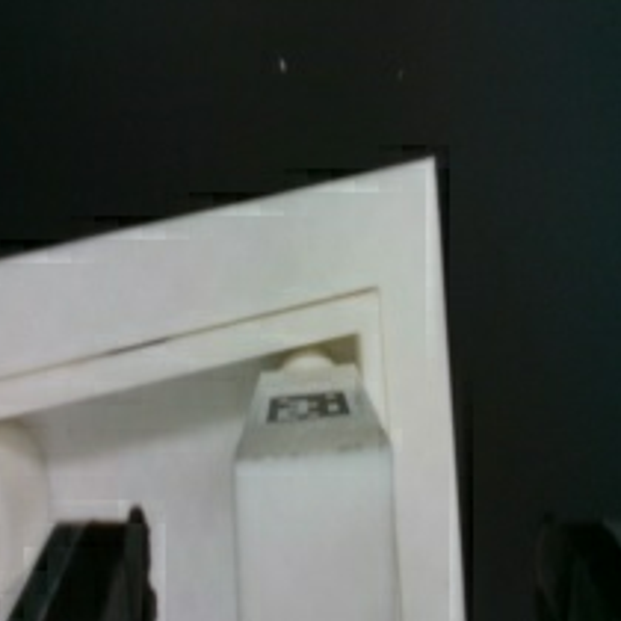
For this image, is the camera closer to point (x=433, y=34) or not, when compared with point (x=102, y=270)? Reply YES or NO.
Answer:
NO.
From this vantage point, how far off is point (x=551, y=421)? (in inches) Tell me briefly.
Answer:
Close to 7.1 in.
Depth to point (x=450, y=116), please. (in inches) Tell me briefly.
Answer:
Depth: 6.9 in.
